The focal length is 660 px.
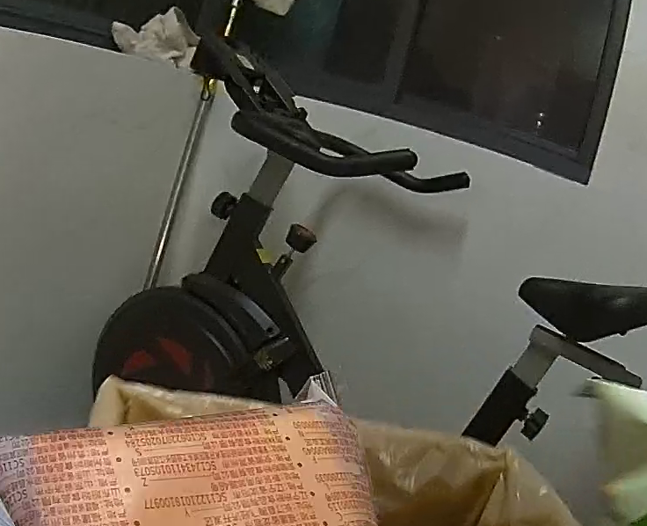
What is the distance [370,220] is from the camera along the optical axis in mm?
1405

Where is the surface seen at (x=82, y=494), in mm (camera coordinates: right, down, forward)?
(-45, 43, 112)

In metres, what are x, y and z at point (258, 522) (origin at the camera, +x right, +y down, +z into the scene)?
(-0.012, 0.050, 0.120)

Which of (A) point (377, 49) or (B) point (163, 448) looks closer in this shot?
(B) point (163, 448)

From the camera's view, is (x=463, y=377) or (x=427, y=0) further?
(x=427, y=0)

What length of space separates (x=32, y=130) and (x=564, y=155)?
1.047 m

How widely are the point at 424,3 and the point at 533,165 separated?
0.478m

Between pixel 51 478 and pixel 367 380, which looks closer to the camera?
pixel 51 478

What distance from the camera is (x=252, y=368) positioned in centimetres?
117.4

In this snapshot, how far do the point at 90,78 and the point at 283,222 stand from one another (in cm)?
53.4

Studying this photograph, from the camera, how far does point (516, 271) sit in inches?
49.69

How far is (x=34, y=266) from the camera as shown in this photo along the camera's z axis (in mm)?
1233

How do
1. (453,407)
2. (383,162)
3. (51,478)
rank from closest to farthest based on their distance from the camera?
(51,478), (383,162), (453,407)

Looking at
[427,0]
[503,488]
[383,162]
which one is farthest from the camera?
[427,0]

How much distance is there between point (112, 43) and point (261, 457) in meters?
1.425

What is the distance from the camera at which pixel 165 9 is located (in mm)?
1562

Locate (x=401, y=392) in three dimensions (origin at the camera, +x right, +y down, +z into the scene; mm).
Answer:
(167, 268, 1363)

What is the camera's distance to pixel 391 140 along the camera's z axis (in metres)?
1.381

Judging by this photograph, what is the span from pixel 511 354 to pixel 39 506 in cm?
123.6

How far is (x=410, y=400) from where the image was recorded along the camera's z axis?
53.37 inches

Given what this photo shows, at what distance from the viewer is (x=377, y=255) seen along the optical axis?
1.395 metres

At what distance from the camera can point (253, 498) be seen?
12.3cm

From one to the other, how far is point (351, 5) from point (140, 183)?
0.708 metres
